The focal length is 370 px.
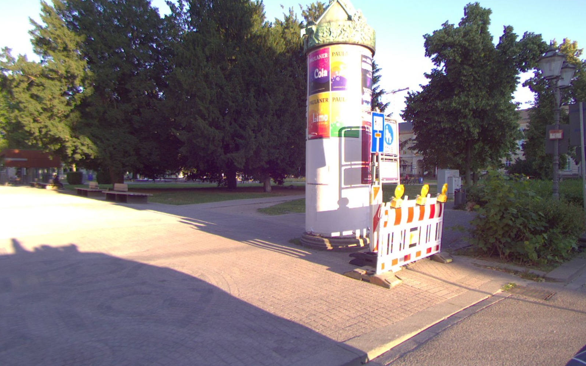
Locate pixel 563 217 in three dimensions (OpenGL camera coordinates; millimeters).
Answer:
(4934, -603, -6746)

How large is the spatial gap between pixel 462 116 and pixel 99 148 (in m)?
22.9

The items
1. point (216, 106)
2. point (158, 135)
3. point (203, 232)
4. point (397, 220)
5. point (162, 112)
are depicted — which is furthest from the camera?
point (158, 135)

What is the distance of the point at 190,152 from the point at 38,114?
10355 millimetres

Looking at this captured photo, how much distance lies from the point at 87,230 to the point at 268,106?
13729mm

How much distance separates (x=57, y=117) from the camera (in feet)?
84.4

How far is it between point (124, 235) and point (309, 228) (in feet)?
13.0

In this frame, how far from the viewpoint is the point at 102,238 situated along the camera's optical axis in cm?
734

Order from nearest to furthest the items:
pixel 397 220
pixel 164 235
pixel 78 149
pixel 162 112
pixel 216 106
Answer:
pixel 397 220
pixel 164 235
pixel 216 106
pixel 78 149
pixel 162 112

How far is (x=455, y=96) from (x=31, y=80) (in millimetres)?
29385

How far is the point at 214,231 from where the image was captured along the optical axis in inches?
338

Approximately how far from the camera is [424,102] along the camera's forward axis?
2674 cm

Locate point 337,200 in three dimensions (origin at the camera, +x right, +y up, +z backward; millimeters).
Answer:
(851, -321, -7063)

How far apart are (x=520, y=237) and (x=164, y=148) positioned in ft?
79.7

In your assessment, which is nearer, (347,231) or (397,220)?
(397,220)

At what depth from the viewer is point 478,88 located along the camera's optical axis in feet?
79.6

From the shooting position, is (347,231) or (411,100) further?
(411,100)

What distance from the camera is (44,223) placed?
9250 mm

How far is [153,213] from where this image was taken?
11718 mm

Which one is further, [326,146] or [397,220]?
[326,146]

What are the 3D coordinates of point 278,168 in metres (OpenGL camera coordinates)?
(-0.93, 0.94, -24.26)

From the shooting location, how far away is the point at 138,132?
26.0 m

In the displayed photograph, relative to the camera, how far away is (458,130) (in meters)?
23.7
